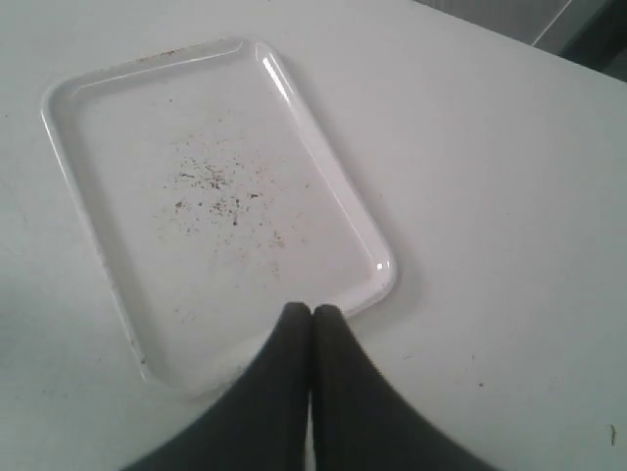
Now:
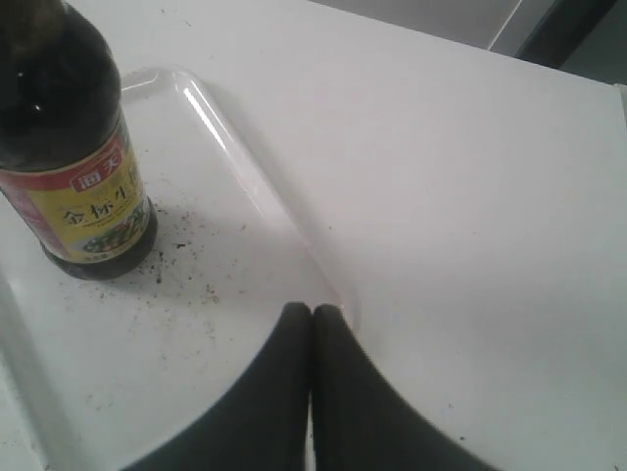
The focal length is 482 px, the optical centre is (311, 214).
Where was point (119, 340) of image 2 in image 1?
[201, 268]
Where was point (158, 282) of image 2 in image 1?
[234, 224]
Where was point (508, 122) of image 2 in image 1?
[550, 117]
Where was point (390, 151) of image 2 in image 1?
[440, 133]
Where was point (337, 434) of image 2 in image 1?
on the gripper
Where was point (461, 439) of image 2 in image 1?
[480, 387]
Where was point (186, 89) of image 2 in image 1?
[265, 59]
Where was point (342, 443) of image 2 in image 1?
on the gripper
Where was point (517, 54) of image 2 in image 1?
[561, 53]
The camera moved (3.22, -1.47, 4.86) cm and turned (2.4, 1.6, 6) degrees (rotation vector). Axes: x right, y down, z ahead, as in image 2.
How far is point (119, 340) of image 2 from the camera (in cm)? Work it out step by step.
In image 1: (201, 268)
Lens distortion: small
Without the rotation = (201, 268) rotated by (-2.4, -1.6, -6) degrees = (193, 301)
Parallax in x = 193 - 119 = 74 px
Pixels from centre = 193 - 311 = -118 px
Depth = (focal length · move right - pixels from centre · move ahead) / parallax = (482 · 3.22 - (-118) · 4.86) / 74 = (1552.04 - (-573.48)) / 74 = 2125.52 / 74 = 28.7 cm
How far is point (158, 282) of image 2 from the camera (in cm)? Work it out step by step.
In image 1: (234, 224)
Lens distortion: small
Without the rotation = (234, 224) rotated by (-2.4, -1.6, -6) degrees = (223, 253)
Parallax in x = 223 - 158 = 65 px
Pixels from centre = 223 - 311 = -88 px
Depth = (focal length · move right - pixels from centre · move ahead) / parallax = (482 · 3.22 - (-88) · 4.86) / 65 = (1552.04 - (-427.68)) / 65 = 1979.72 / 65 = 30.5 cm
